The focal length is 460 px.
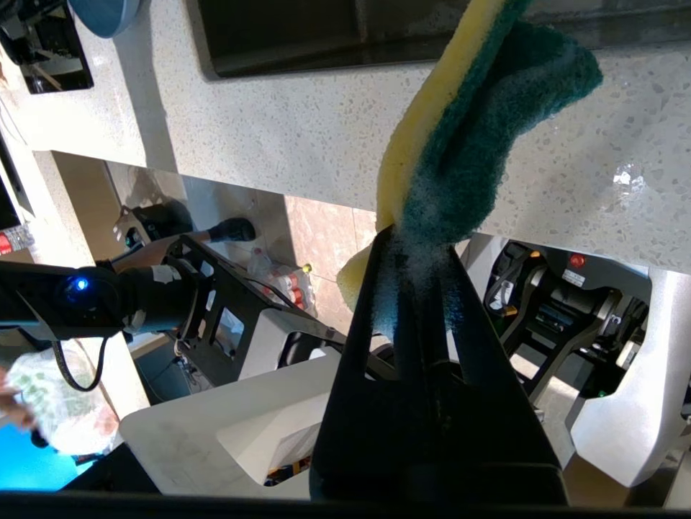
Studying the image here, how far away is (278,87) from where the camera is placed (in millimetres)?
368

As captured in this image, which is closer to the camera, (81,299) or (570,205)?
(570,205)

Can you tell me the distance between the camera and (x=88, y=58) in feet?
1.991

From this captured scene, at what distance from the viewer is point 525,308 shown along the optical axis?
985mm

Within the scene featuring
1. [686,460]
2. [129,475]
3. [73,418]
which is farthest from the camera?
[73,418]

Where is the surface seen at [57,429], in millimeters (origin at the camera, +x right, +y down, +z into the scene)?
(-902, 535, 1489)

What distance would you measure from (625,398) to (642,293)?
9.63 inches

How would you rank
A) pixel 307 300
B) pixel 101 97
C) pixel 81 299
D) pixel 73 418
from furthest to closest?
pixel 307 300, pixel 73 418, pixel 101 97, pixel 81 299

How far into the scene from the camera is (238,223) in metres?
2.199

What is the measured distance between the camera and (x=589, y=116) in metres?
0.216

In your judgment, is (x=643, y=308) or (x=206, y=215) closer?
(x=643, y=308)

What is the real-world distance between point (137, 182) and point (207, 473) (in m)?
2.955

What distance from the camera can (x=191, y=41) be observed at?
1.412 ft

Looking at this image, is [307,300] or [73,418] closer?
[73,418]

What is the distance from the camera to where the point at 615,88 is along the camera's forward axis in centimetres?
20.4

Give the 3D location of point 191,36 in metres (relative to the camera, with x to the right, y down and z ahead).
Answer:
(-0.140, -0.204, 0.428)

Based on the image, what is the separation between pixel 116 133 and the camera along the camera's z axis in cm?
63.8

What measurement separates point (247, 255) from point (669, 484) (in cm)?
184.8

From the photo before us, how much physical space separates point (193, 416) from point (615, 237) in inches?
11.70

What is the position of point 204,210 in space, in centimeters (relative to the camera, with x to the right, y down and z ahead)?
(-72.4, -25.8, 243.5)

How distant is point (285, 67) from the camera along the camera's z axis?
1.558 feet

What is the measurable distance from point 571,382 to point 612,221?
3.086 feet

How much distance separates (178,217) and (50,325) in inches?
89.36
